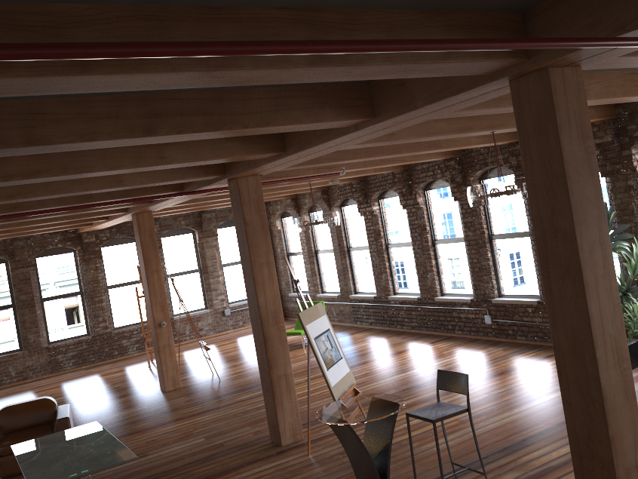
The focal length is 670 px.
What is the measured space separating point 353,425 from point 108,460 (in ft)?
9.47

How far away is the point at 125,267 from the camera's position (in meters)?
16.1

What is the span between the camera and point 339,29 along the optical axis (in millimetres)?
3020

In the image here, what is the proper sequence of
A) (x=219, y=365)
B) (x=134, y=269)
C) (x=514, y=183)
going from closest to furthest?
(x=514, y=183)
(x=219, y=365)
(x=134, y=269)

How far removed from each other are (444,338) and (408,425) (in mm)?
6501

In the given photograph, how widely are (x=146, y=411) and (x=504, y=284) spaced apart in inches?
239

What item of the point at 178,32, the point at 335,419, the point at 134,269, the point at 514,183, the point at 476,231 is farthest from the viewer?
the point at 134,269

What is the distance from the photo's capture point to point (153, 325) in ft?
37.4

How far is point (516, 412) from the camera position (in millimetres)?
7465

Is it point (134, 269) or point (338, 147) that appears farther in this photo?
point (134, 269)

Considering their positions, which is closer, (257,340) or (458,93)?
(458,93)

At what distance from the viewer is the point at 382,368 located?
1054 centimetres

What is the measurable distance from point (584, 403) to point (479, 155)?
7.39 m

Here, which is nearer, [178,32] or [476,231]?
[178,32]

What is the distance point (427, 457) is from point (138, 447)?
12.7ft

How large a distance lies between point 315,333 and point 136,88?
4.47 metres

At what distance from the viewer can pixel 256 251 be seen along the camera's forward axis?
757cm

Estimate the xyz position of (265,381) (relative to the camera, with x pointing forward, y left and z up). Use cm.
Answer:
(771, 62, -163)

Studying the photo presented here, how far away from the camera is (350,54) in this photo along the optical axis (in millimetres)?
3039

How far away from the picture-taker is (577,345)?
3832 mm

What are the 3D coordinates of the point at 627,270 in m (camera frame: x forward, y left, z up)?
(8.49, -3.90, -0.39)

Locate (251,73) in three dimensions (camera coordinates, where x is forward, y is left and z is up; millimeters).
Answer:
(2864, 292, 717)

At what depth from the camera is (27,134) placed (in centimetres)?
370
